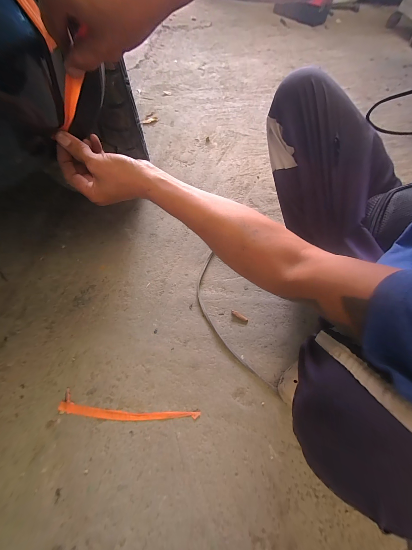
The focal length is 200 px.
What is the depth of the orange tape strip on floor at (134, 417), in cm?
46.8
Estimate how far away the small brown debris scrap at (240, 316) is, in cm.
56.8
